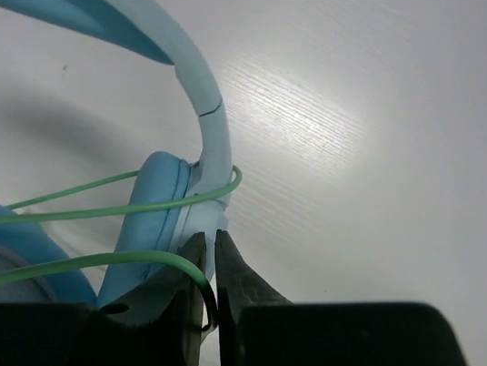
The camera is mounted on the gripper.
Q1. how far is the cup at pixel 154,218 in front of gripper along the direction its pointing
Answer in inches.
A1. Roughly 0.3 in.

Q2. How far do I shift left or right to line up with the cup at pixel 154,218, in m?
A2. Close to 0.024 m to the left.

